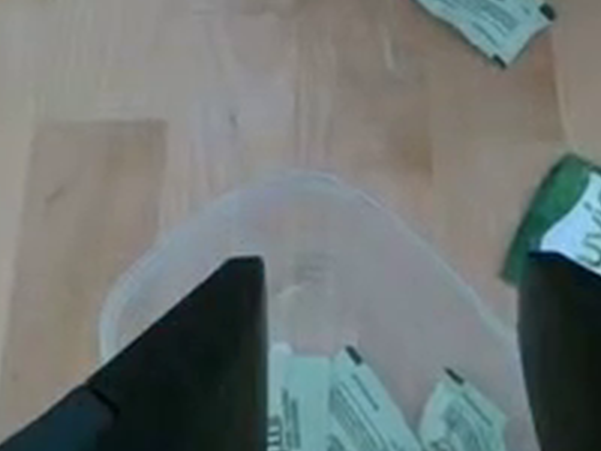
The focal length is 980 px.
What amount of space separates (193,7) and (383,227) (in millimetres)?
114

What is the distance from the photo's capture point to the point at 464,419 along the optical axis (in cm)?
30.4

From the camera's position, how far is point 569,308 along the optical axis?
0.092 m

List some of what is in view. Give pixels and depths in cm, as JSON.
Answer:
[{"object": "packet", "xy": [476, 4], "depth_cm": 35.5}]

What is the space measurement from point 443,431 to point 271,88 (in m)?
0.132

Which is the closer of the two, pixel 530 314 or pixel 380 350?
pixel 530 314

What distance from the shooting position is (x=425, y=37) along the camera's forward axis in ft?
1.170

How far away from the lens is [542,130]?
0.340 meters

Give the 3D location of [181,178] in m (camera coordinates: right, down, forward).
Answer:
(-0.041, -0.017, 0.338)

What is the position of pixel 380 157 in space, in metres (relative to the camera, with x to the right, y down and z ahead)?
(0.028, -0.024, 0.338)

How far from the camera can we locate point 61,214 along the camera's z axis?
33.5 cm

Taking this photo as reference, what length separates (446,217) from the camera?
0.329 metres

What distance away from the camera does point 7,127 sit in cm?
34.9

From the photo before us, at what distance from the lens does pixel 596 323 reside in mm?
87

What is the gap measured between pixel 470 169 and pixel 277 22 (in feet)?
0.301

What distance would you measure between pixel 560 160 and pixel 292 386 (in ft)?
0.388

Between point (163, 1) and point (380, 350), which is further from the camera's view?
point (163, 1)

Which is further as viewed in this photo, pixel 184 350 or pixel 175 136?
pixel 175 136
